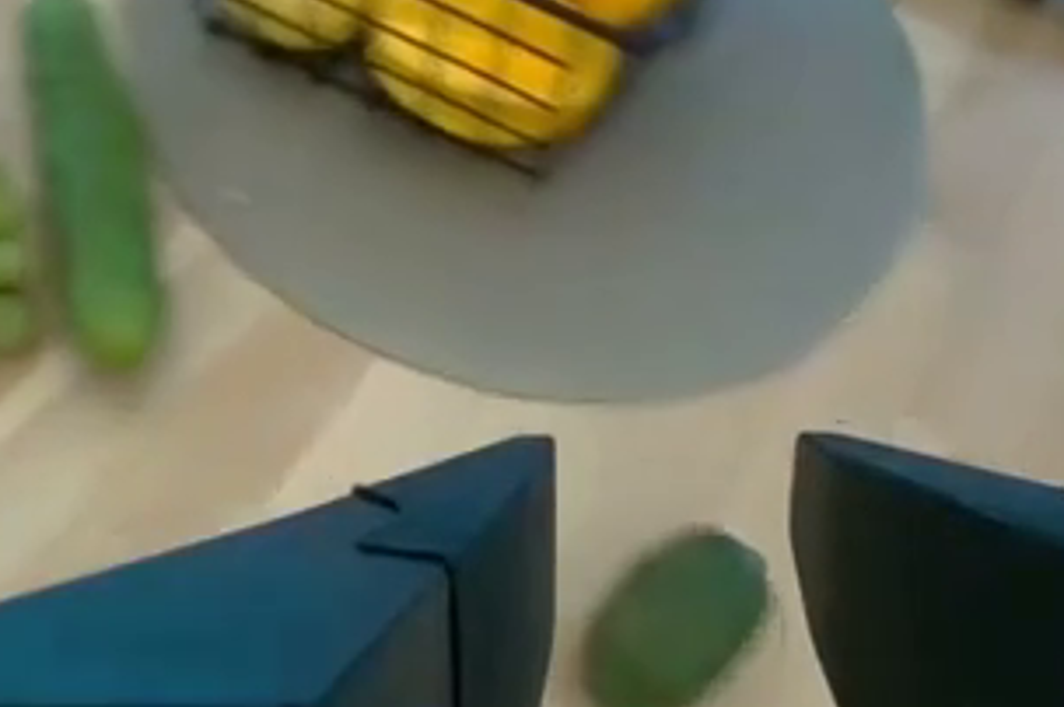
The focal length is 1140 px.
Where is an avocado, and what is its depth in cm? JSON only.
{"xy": [670, 621], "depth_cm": 37.9}
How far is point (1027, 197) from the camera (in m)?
0.58
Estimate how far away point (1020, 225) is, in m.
0.56
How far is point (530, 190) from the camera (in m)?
0.49
